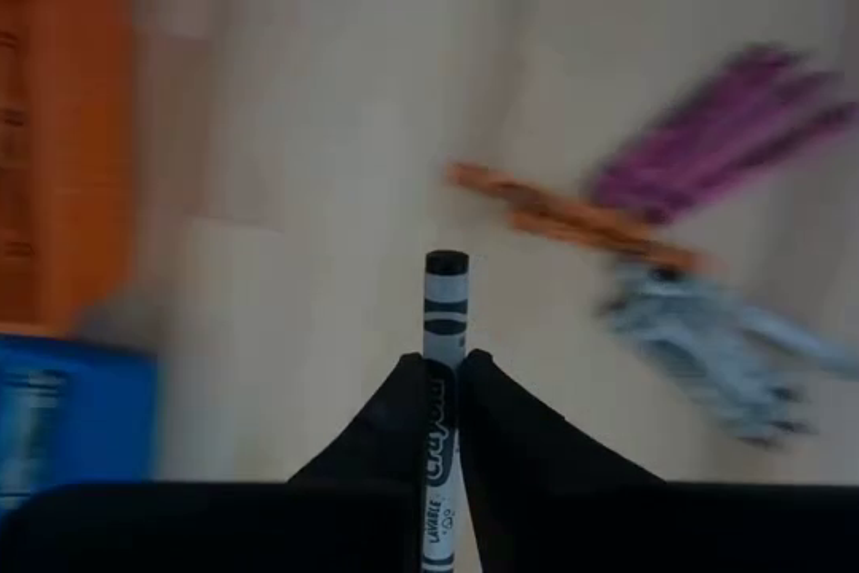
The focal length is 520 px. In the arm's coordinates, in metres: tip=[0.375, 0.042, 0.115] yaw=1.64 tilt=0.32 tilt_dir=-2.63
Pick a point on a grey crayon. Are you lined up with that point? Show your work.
Grey crayon: pixel (444, 307)
Spot straight below the gripper: (452, 312)
Gap right in the picture ≈ 0.001 m
Gap up in the picture ≈ 0.016 m
Picture right, in the arm's axes = (cos(yaw), sin(yaw)) = (cos(1.64), sin(1.64)) = (-0.069, 0.998)
Picture up, in the arm's axes = (-sin(yaw), cos(yaw)) = (-0.998, -0.069)
Move = gap right × picture right + gap up × picture up = 0.001 × (-0.069, 0.998) + 0.016 × (-0.998, -0.069) = (-0.016, 0.000) m
Goal = tip + move = (0.375, 0.042) + (-0.016, 0.000) = (0.359, 0.042) m
Distance to move = √((-0.016)² + 0.000²) = 0.016 m
Lined up (within 0.02 m)? 0.016 < 0.02, so yes
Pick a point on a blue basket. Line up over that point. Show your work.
Blue basket: pixel (16, 414)
Spot straight below the gripper: (452, 312)
Gap right in the picture ≈ -0.216 m
Gap up in the picture ≈ -0.055 m
Picture right, in the arm's axes = (cos(yaw), sin(yaw)) = (cos(1.64), sin(1.64)) = (-0.069, 0.998)
Picture up, in the arm's axes = (-sin(yaw), cos(yaw)) = (-0.998, -0.069)
Move = gap right × picture right + gap up × picture up = -0.216 × (-0.069, 0.998) + (-0.055) × (-0.998, -0.069) = (0.070, -0.212) m
Goal = tip + move = (0.375, 0.042) + (0.070, -0.212) = (0.445, -0.170) m
Distance to move = √(0.070² + (-0.212)²) = 0.223 m
Lined up already (within 0.02 m)? 0.223 ≥ 0.02, so no
